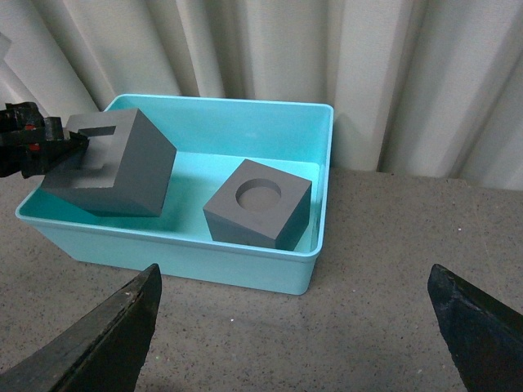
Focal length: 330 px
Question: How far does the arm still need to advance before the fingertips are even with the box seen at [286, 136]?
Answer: Around 0.385 m

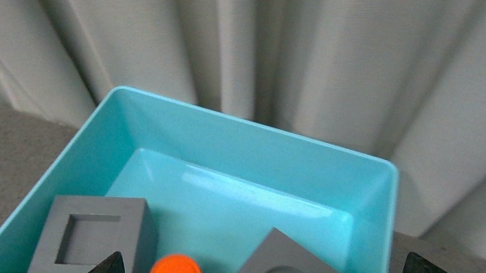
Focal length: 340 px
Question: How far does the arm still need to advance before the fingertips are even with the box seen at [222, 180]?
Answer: Around 0.306 m

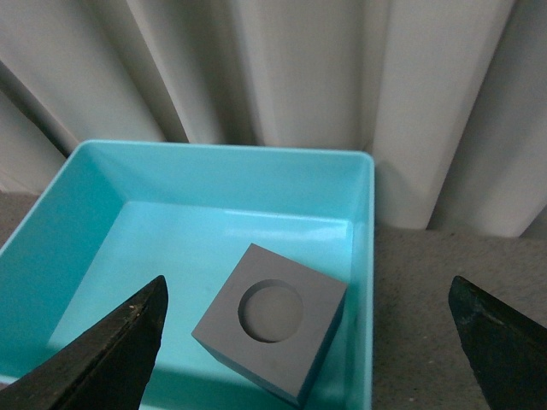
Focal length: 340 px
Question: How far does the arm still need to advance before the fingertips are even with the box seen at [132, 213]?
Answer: Around 0.305 m

